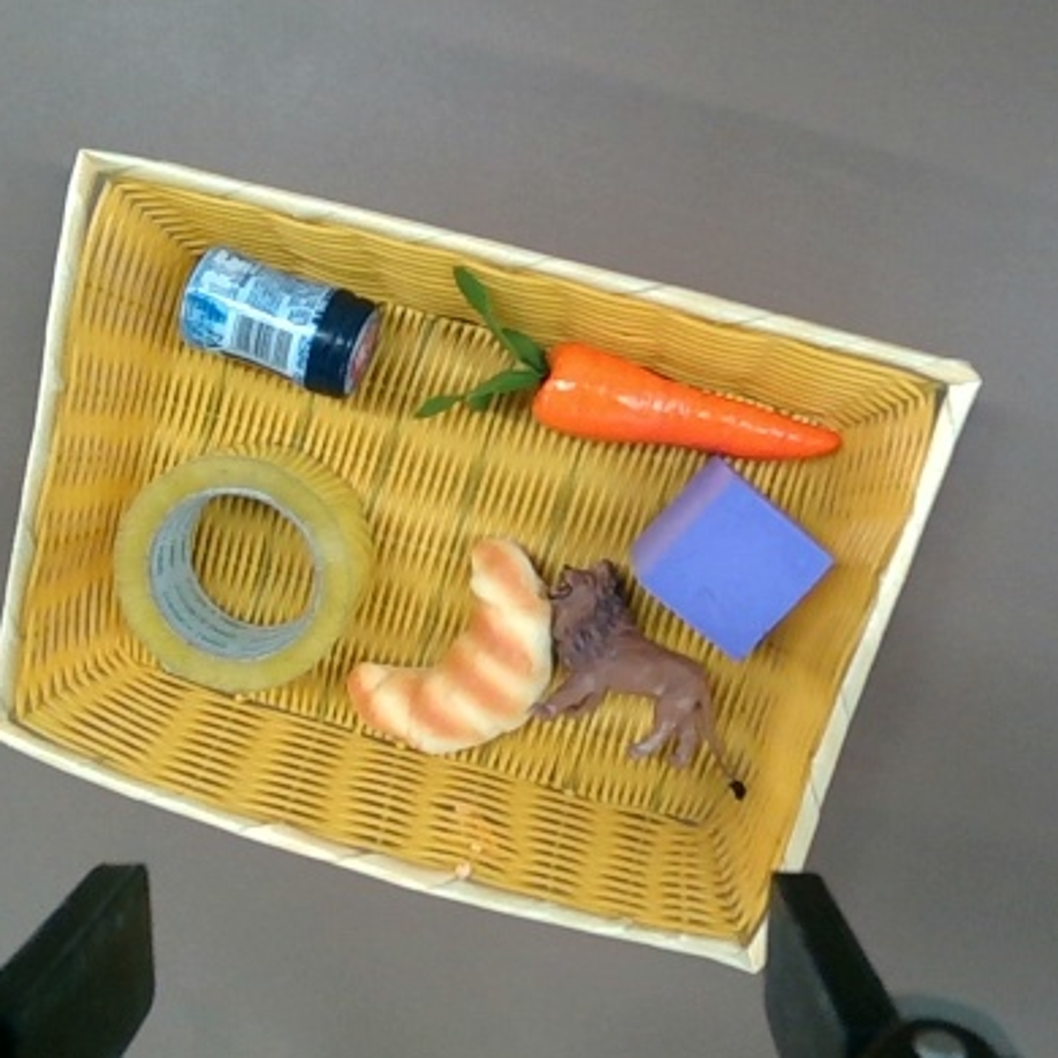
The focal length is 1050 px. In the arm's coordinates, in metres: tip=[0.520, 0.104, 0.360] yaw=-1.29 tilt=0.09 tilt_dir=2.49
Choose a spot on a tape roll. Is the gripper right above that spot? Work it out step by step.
Tape roll: at (191, 633)
Going straight down, the gripper lands at: (560, 513)
Error right in the image ≈ -0.174 m
Error up in the image ≈ -0.050 m
Image right, in the arm's axes = (cos(yaw), sin(yaw)) = (cos(-1.29), sin(-1.29)) = (0.277, -0.961)
Image up, in the arm's axes = (-sin(yaw), cos(yaw)) = (0.961, 0.277)
Move = error right · image right + error up · image up = -0.174 · (0.277, -0.961) + (-0.050) · (0.961, 0.277) = (-0.096, 0.153) m
Target = tip + move = (0.520, 0.104) + (-0.096, 0.153) = (0.424, 0.257) m
Length of the move = √((-0.096)² + 0.153²) = 0.181 m
Lined up (within 0.02 m)? 0.181 ≥ 0.02, so no
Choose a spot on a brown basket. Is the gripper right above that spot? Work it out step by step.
Brown basket: at (541, 823)
Going straight down, the gripper lands at: (560, 513)
Error right in the image ≈ -0.011 m
Error up in the image ≈ -0.152 m
Image right, in the arm's axes = (cos(yaw), sin(yaw)) = (cos(-1.29), sin(-1.29)) = (0.277, -0.961)
Image up, in the arm's axes = (-sin(yaw), cos(yaw)) = (0.961, 0.277)
Move = error right · image right + error up · image up = -0.011 · (0.277, -0.961) + (-0.152) · (0.961, 0.277) = (-0.149, -0.032) m
Target = tip + move = (0.520, 0.104) + (-0.149, -0.032) = (0.371, 0.072) m
Length of the move = √((-0.149)² + (-0.032)²) = 0.152 m
Lined up (within 0.02 m)? 0.152 ≥ 0.02, so no
